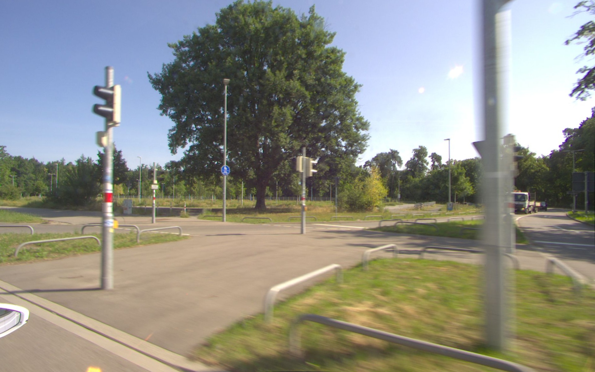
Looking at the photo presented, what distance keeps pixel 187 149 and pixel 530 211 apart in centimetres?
4196

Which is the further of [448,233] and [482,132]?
[448,233]

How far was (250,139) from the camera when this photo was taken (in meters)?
27.2

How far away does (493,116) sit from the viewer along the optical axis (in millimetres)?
2789

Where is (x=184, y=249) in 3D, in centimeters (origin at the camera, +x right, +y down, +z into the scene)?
(-317, 156, 854)

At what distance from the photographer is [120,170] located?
31.0 meters

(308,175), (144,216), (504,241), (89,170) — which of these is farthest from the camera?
(89,170)

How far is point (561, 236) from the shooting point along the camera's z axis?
14.4m

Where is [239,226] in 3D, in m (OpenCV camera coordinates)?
(-3.17, 1.82, 16.38)

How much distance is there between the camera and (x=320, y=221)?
2011 cm

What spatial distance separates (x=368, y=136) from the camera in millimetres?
29317

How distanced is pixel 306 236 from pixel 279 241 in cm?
196

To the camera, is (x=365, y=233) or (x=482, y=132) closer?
(x=482, y=132)

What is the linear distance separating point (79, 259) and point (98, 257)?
0.38 m

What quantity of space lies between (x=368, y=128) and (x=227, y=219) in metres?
19.8

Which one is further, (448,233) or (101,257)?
(448,233)

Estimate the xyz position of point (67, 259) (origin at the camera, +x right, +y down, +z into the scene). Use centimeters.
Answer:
(-540, 153, 713)

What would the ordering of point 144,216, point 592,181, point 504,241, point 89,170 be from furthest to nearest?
1. point 592,181
2. point 89,170
3. point 144,216
4. point 504,241

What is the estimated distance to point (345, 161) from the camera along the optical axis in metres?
33.7

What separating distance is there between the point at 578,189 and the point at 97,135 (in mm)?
47756

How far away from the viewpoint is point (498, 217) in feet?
8.99

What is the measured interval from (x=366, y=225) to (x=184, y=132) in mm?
22643

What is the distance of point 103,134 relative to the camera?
15.9ft
